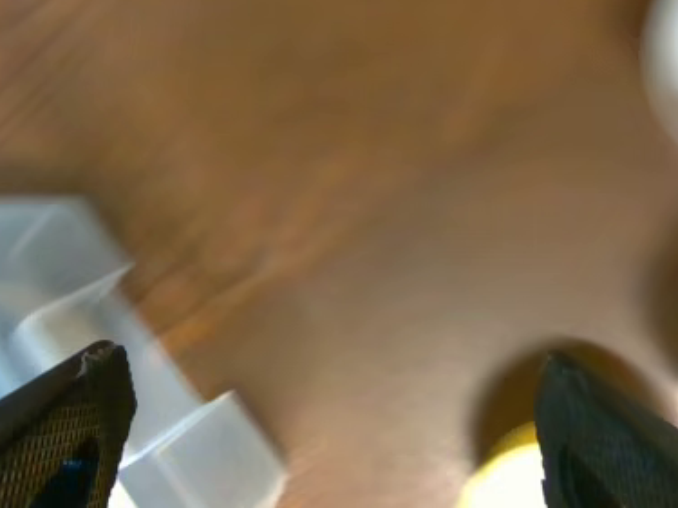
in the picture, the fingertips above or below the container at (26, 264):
below
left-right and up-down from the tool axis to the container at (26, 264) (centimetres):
17.6 left, then 11.5 down
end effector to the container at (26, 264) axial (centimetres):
21.6
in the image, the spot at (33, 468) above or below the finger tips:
below
